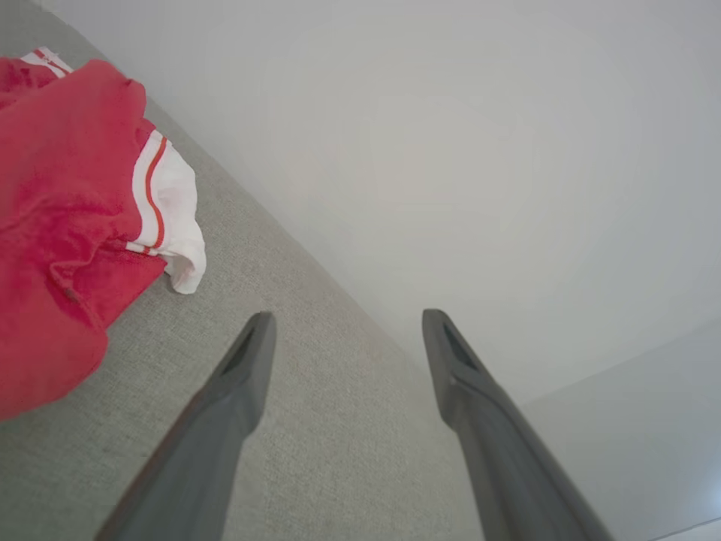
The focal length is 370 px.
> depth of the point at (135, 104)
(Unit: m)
I'd estimate 0.256 meters.
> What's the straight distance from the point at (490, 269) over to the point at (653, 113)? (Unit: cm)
My estimate is 29.7 centimeters.
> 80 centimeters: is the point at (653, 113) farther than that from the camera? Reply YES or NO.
NO.
